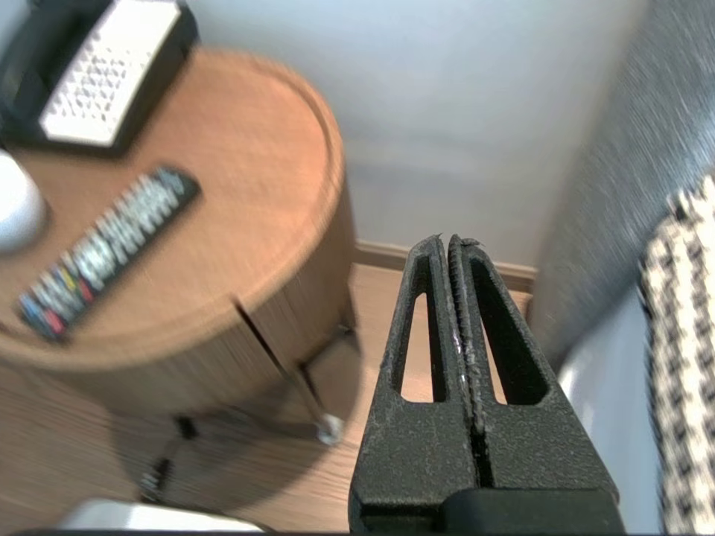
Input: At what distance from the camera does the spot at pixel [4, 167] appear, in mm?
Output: 440 mm
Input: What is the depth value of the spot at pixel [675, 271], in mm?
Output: 325 mm
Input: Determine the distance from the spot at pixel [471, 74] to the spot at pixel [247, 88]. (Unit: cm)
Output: 27.3 cm
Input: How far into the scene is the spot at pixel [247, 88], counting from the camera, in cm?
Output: 55.5 cm
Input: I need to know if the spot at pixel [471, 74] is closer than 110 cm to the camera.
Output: yes
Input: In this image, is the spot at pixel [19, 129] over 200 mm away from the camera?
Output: yes
